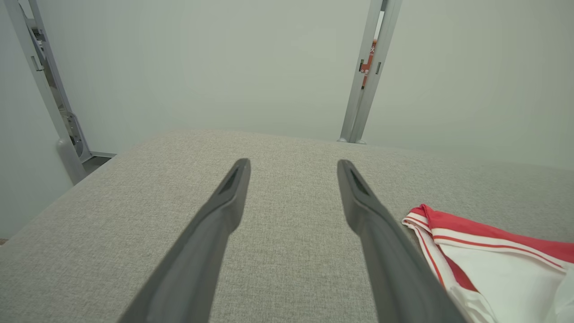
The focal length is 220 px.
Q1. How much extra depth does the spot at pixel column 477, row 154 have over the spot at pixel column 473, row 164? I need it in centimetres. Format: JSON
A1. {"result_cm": 35.4}

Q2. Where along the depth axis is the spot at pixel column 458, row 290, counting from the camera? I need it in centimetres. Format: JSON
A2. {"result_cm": 18.6}

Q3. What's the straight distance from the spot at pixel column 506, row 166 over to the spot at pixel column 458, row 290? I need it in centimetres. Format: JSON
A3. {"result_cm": 40.9}

